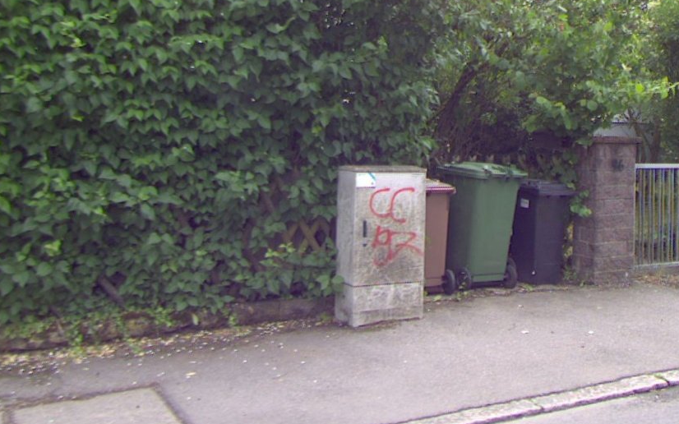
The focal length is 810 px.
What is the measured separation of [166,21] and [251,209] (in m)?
1.42

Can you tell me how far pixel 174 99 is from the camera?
5.55 meters

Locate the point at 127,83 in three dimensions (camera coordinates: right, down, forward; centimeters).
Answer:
(-139, -82, 538)

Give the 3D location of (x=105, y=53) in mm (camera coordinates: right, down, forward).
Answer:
(-1525, -1003, 5350)

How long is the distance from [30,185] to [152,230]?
0.84 m

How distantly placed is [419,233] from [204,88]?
2.11 metres

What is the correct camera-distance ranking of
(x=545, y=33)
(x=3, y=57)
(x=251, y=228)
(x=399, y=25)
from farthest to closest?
(x=545, y=33), (x=399, y=25), (x=251, y=228), (x=3, y=57)

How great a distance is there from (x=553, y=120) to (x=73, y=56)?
14.4 ft

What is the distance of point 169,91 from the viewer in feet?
18.0

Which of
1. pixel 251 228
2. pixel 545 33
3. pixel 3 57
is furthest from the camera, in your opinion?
pixel 545 33

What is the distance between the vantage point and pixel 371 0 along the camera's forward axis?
19.4 feet

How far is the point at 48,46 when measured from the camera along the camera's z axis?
16.7 ft

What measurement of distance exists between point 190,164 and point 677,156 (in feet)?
19.5

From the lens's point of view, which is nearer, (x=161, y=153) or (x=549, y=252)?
(x=161, y=153)

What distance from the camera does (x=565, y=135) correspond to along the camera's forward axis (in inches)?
303

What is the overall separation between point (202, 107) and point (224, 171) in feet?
1.49

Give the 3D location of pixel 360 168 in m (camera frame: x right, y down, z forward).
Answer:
(0.16, -0.31, 5.92)

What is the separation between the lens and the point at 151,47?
17.6 feet

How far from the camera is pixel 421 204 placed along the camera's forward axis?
6593mm

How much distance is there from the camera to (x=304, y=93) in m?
5.86

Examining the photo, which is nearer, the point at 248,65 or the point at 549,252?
the point at 248,65

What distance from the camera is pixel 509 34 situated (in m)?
8.18

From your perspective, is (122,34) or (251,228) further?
(251,228)
